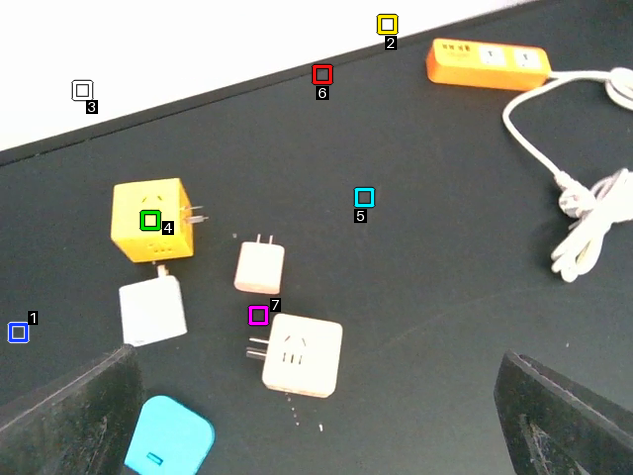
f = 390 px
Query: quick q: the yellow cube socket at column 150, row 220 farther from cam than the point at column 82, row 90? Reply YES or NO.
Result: NO
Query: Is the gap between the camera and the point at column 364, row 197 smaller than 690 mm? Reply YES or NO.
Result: YES
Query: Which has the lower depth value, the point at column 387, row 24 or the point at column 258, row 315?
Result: the point at column 258, row 315
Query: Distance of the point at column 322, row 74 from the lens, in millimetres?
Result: 524 mm
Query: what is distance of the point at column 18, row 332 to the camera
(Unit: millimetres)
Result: 356 mm
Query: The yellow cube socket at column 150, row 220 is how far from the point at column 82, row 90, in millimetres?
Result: 205 mm
